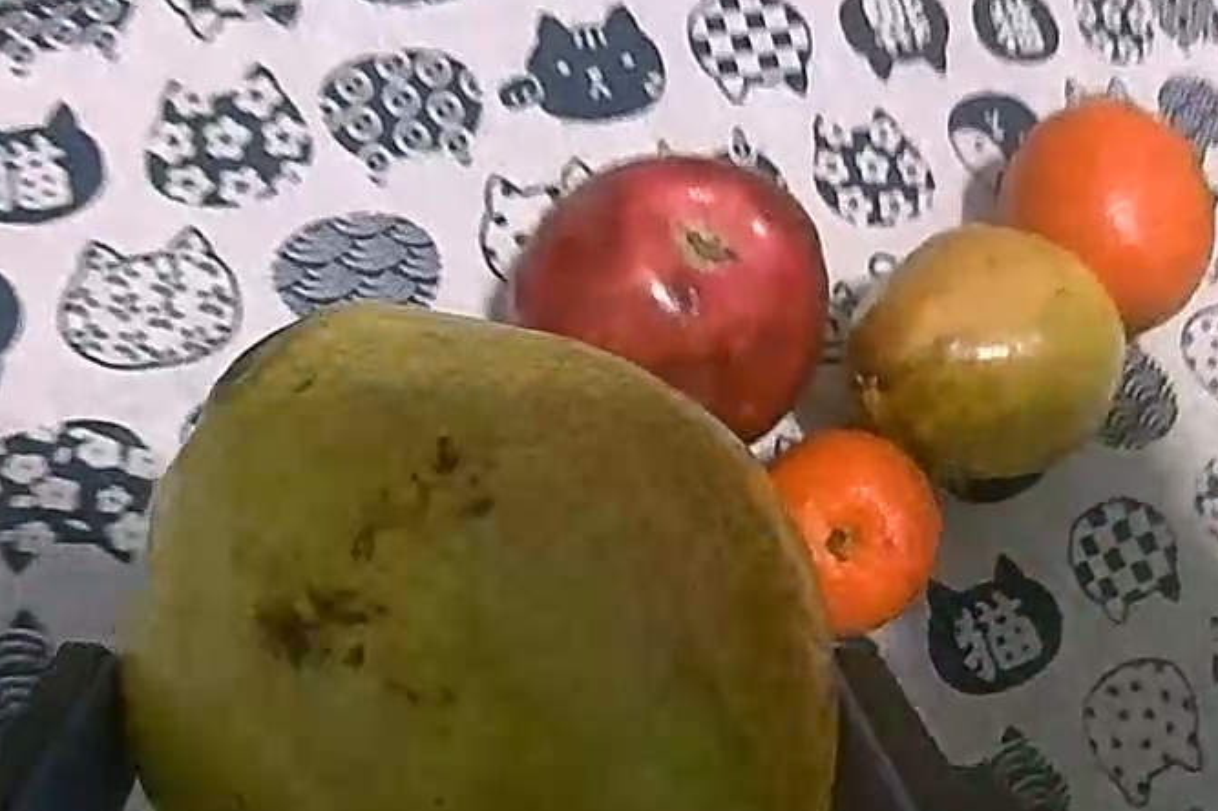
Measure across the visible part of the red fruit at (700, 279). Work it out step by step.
Physical size ≈ 6.2 cm
Endpoints: (555, 206), (820, 341)
Size in pixels = √((820 - 555)² + (341 - 206)²) = 297 px
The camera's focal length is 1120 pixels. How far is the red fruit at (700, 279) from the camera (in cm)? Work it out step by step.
Depth = focal length × physical size / size in pixels = 1120 × 6.2 / 297 = 23.4 cm
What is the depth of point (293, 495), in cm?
9.5
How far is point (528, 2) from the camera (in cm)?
29.9
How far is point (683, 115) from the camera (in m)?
0.304
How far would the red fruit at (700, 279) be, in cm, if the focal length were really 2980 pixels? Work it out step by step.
Depth = focal length × physical size / size in pixels = 2980 × 6.2 / 297 = 62.2 cm
